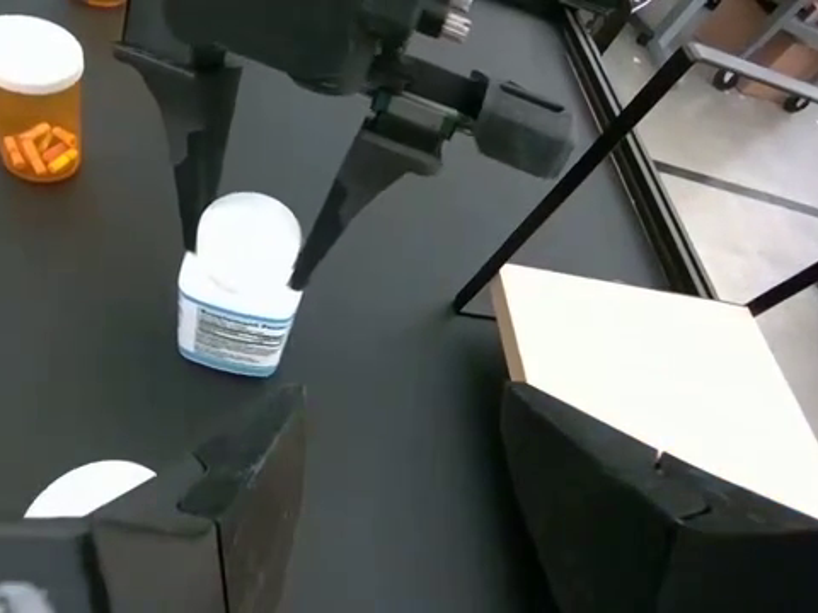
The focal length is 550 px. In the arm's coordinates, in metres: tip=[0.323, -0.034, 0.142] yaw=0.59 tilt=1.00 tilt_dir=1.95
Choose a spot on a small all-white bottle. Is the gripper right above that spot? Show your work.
Small all-white bottle: pixel (242, 292)
Going straight down, the gripper lands at: (258, 553)
Error right in the picture ≈ -0.027 m
Error up in the picture ≈ 0.084 m
Picture right, in the arm's axes = (cos(yaw), sin(yaw)) = (cos(0.59), sin(0.59)) = (0.831, 0.556)
Picture up, in the arm's axes = (-sin(yaw), cos(yaw)) = (-0.556, 0.831)
Move = error right × picture right + error up × picture up = -0.027 × (0.831, 0.556) + 0.084 × (-0.556, 0.831) = (-0.069, 0.055) m
Target = tip + move = (0.323, -0.034) + (-0.069, 0.055) = (0.254, 0.021) m
Length of the move = √((-0.069)² + 0.055²) = 0.088 m
Lined up (within 0.02 m)? 0.088 ≥ 0.02, so no
